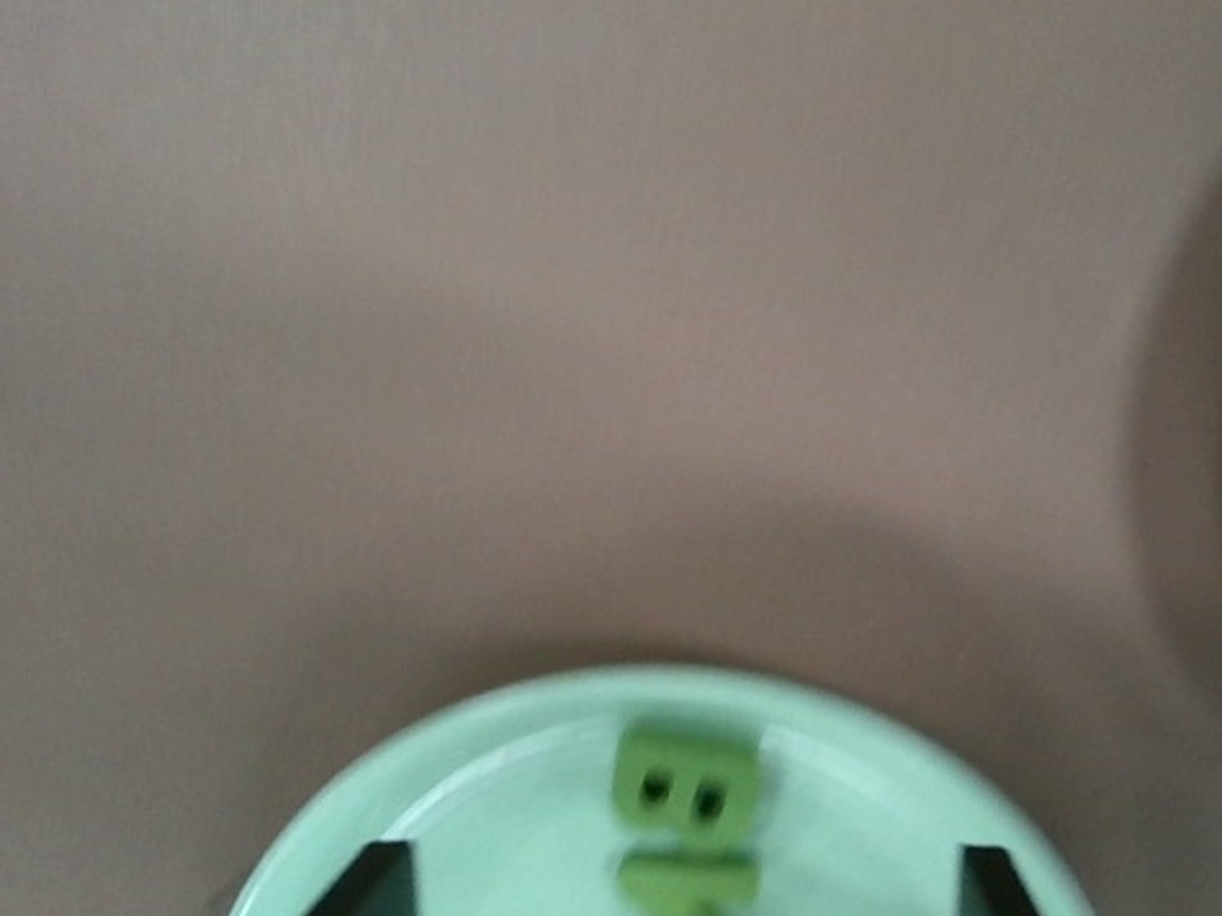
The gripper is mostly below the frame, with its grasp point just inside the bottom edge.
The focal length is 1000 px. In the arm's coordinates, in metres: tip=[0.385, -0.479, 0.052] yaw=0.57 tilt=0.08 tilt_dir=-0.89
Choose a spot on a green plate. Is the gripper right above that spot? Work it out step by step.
Green plate: pixel (436, 791)
Spot straight below the gripper: (698, 788)
Gap right in the picture ≈ -0.058 m
Gap up in the picture ≈ -0.002 m
Picture right, in the arm's axes = (cos(yaw), sin(yaw)) = (cos(0.57), sin(0.57)) = (0.842, 0.540)
Picture up, in the arm's axes = (-sin(yaw), cos(yaw)) = (-0.540, 0.842)
Move = gap right × picture right + gap up × picture up = -0.058 × (0.842, 0.540) + (-0.002) × (-0.540, 0.842) = (-0.048, -0.033) m
Target = tip + move = (0.385, -0.479) + (-0.048, -0.033) = (0.337, -0.512) m
Distance to move = √((-0.048)² + (-0.033)²) = 0.058 m
Lined up (within 0.02 m)? 0.058 ≥ 0.02, so no
